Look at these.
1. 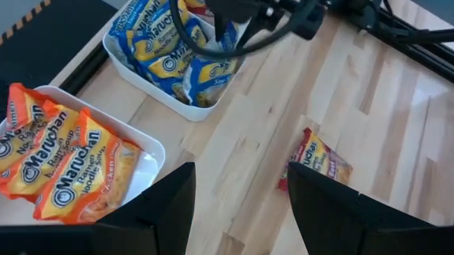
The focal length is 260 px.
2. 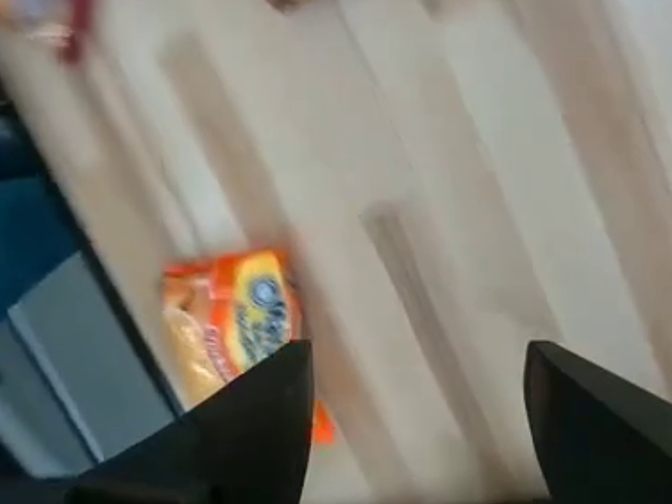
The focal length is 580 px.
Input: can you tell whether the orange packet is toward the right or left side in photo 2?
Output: left
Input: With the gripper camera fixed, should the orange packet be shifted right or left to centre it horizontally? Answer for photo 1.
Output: right
